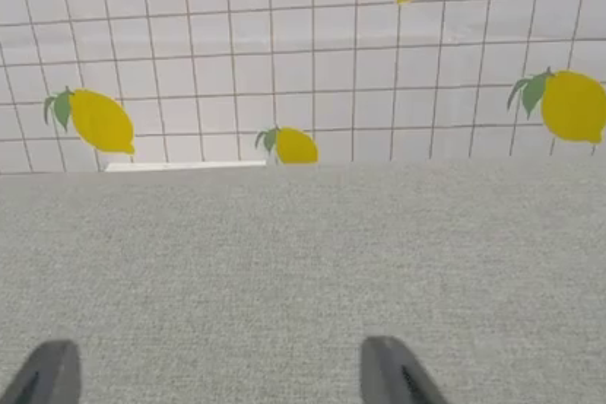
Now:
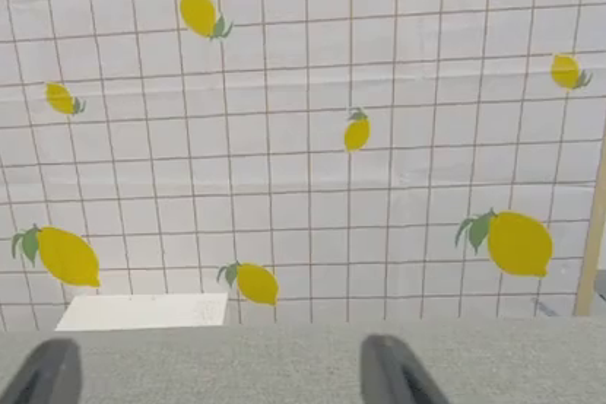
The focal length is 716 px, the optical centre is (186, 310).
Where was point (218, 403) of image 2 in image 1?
[272, 229]
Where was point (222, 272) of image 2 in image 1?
[261, 137]
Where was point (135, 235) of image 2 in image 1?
[170, 98]
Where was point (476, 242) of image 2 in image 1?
[530, 105]
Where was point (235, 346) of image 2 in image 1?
[287, 180]
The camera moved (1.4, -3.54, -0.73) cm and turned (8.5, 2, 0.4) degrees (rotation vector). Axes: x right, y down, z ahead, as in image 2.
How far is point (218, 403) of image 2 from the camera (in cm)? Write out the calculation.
Match in image 1: (272, 229)
Lens distortion: small
With the camera's turn undone = (272, 229) rotated by (-8.5, -2, -0.4) degrees = (246, 335)
Shift in y = 335 − 403 = -68 px
Pixels from centre = 335 − 310 = 25 px
Depth = (focal length × move down − pixels from centre × move ahead) ÷ shift = (716 × (-3.54) − 25 × (-0.73)) ÷ (-68) = (-2534.64 − (-18.25)) ÷ (-68) = -2516.39 ÷ (-68) = 37.0 cm
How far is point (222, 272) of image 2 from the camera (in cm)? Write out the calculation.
Match in image 1: (261, 137)
Lens distortion: small
With the camera's turn undone = (261, 137) rotated by (-8.5, -2, -0.4) degrees = (233, 246)
Shift in y = 246 − 272 = -26 px
Pixels from centre = 246 − 310 = -64 px
Depth = (focal length × move down − pixels from centre × move ahead) ÷ shift = (716 × (-3.54) − (-64) × (-0.73)) ÷ (-26) = (-2534.64 − 46.72) ÷ (-26) = -2581.36 ÷ (-26) = 99.3 cm
